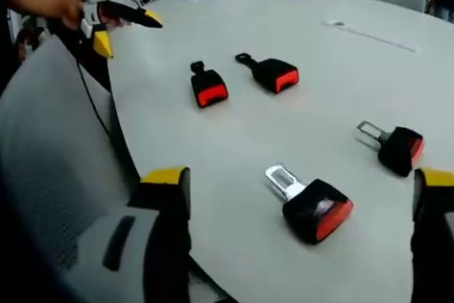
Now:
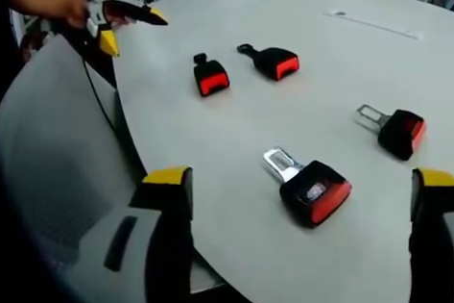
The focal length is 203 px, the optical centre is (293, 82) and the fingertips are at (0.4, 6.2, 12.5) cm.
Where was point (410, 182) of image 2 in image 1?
[412, 185]
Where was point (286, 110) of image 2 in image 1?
[286, 124]
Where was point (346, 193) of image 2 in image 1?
[347, 212]
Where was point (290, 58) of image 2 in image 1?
[290, 70]
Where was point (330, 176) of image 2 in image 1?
[332, 195]
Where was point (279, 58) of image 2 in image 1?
[279, 70]
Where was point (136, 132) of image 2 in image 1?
[132, 139]
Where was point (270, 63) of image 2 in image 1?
[269, 74]
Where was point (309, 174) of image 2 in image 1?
[311, 193]
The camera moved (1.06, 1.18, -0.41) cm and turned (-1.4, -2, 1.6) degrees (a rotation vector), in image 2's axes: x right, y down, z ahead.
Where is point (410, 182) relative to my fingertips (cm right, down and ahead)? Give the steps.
Match in image 1: (412, 185)
Lens distortion: too large to triangulate
Depth by eye ~ 16.4 cm
Right of the camera ~ 11.9 cm
Down from the camera ~ 10.1 cm
Offset = (right, down, depth) - fingertips = (11.9, 10.1, 16.4) - (0.4, 6.2, 12.5) = (11.5, 3.9, 3.9) cm
Between the fingers? no
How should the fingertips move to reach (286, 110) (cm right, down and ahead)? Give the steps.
Match in image 1: (286, 124)
Lens distortion: small
With the camera's turn undone = (286, 124) rotated by (1.4, 2, -1.6) degrees = (294, 119)
Parallax in y = 119 - 110 = 9 px, too small to triangulate
Depth by eye ~ 26.3 cm
Right of the camera = (x - centre x) * depth / focal length = (286 - 293) * 26.3 / 203 = -0.9 cm
Down from the camera = (y - centre y) * depth / focal length = (110 - 82) * 26.3 / 203 = 3.6 cm
Offset = (right, down, depth) - fingertips = (-0.9, 3.6, 26.3) - (0.4, 6.2, 12.5) = (-1.3, -2.6, 13.8) cm
Between the fingers? no
